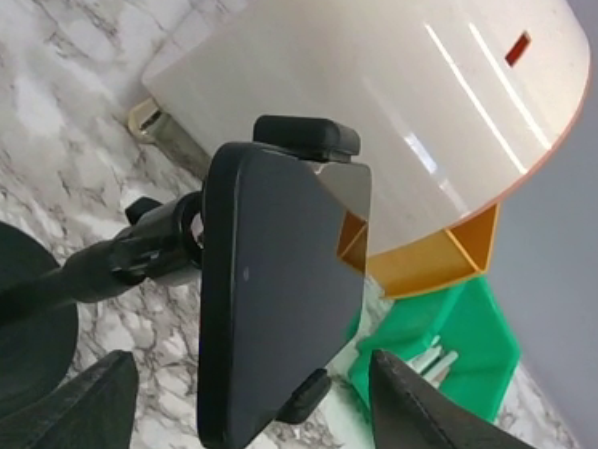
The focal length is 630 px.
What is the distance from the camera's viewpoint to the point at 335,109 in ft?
1.116

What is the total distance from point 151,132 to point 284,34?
15.9 cm

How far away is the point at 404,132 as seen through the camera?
1.123ft

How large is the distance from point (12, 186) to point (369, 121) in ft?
0.688

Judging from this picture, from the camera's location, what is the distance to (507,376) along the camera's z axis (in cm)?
60.3

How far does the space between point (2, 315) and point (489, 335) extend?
0.482 m

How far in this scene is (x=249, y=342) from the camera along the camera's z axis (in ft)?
0.452

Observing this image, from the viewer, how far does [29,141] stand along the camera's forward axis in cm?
38.4

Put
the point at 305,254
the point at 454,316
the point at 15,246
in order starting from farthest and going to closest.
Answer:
the point at 454,316
the point at 15,246
the point at 305,254

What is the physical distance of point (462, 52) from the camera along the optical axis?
32.7 cm

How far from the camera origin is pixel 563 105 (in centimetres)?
36.2

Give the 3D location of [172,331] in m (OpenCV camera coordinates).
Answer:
(-0.086, 0.073, 0.421)

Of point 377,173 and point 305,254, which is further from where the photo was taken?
point 377,173

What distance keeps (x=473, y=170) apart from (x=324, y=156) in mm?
198

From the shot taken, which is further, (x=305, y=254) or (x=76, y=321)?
(x=76, y=321)

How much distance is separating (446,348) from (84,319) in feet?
1.354

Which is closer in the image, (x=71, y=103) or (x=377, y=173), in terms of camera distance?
(x=377, y=173)

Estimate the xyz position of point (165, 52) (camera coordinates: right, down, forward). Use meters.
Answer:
(-0.099, -0.128, 0.479)

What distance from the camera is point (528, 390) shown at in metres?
0.816

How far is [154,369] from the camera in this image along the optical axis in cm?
40.3

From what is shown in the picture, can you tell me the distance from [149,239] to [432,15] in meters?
0.193

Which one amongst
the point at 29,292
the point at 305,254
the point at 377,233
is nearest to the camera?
the point at 305,254

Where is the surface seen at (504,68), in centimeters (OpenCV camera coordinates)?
(10.7, -8.1, 33.8)
